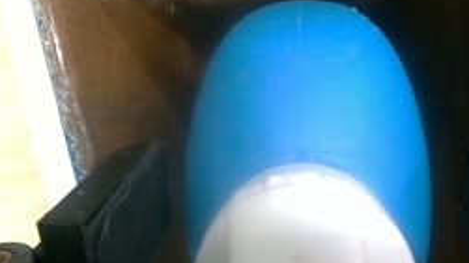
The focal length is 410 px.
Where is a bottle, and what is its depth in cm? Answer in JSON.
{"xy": [335, 247], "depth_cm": 4.9}
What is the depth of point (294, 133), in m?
0.067
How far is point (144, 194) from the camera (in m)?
0.079
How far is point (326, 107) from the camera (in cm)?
6.9
